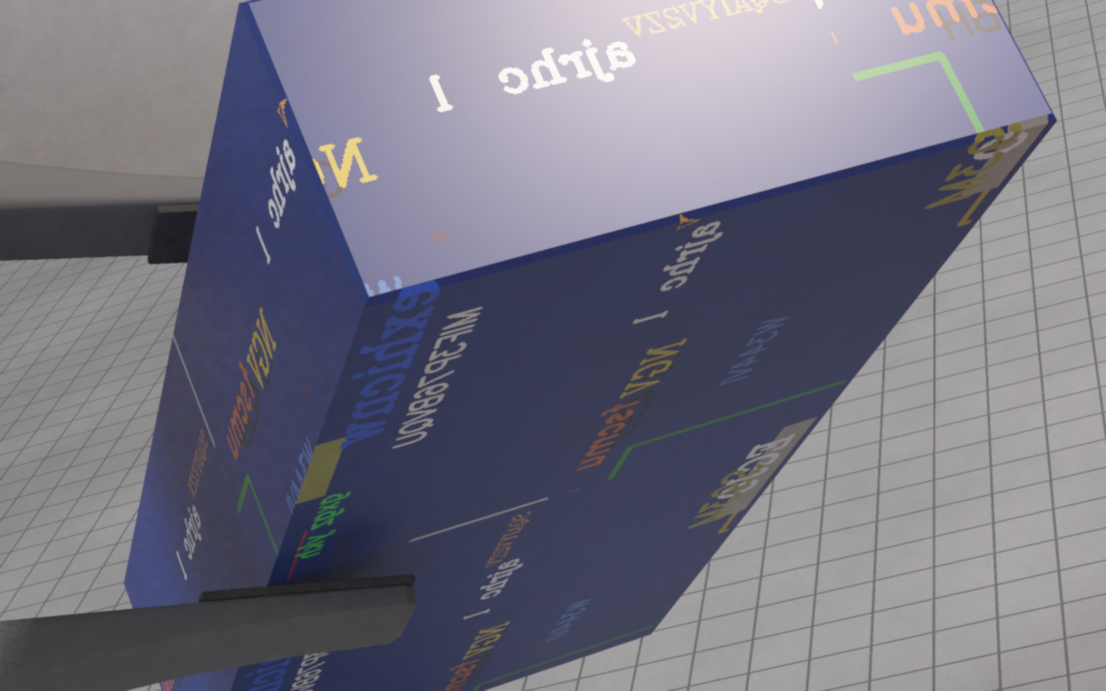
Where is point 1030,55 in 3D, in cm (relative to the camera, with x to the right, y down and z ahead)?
(15.6, -9.5, 79.3)

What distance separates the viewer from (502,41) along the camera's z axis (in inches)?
11.02

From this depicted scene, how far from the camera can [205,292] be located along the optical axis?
1.070ft

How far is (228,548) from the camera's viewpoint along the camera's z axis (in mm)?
354

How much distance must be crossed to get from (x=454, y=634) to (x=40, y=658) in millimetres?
94

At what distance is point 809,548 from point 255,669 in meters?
0.198

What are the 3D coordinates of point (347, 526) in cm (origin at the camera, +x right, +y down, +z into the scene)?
(-2.8, 2.4, 32.8)

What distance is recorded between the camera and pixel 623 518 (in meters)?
0.379

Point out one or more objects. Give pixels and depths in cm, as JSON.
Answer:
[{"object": "box", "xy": [544, 299], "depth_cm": 28.1}]

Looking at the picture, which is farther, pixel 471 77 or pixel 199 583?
pixel 199 583

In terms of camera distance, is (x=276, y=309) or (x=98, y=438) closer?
(x=276, y=309)

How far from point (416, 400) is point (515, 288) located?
2.7cm

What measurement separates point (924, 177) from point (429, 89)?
0.062 meters

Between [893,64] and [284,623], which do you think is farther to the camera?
[284,623]

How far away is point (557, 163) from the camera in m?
0.274

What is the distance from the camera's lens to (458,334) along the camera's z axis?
28.0 centimetres

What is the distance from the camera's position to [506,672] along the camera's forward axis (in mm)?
442

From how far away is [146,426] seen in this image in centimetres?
76.3
